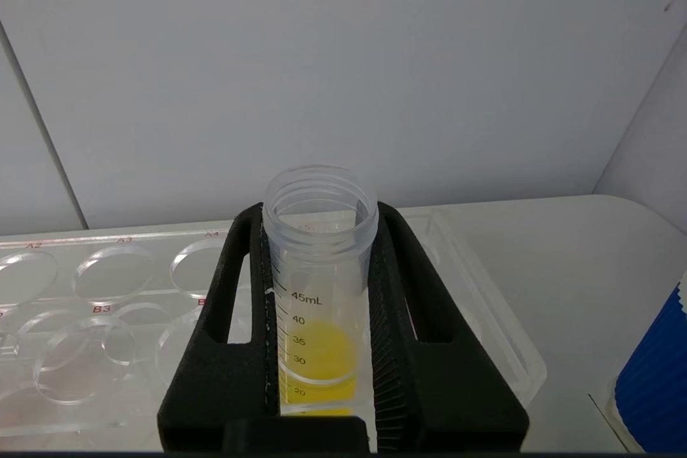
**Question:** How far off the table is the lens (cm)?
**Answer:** The camera is at 17.7 centimeters.

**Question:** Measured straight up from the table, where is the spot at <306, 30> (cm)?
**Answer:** Its height is 11.3 centimeters.

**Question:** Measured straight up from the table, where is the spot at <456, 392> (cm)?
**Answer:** It's 11.2 centimeters up.

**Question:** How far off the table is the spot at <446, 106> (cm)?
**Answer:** Its height is 6.5 centimeters.

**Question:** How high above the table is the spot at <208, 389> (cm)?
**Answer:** Its height is 11.0 centimeters.

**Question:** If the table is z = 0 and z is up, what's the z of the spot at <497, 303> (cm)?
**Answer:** It's 0.0 centimeters up.

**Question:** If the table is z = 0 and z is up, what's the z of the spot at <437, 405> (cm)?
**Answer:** It's 11.2 centimeters up.

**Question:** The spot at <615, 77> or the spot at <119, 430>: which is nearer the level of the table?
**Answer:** The spot at <119, 430> is lower.

